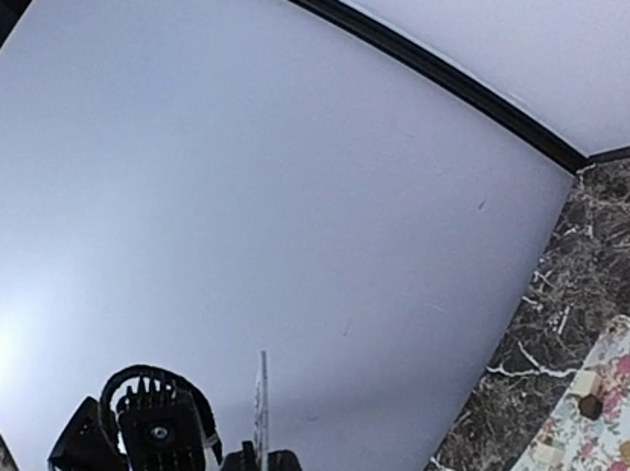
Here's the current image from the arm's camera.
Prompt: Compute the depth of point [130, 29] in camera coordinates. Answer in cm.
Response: 74.8 centimetres

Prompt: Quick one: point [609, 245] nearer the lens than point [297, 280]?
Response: Yes

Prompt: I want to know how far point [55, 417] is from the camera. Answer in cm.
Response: 71.8 centimetres

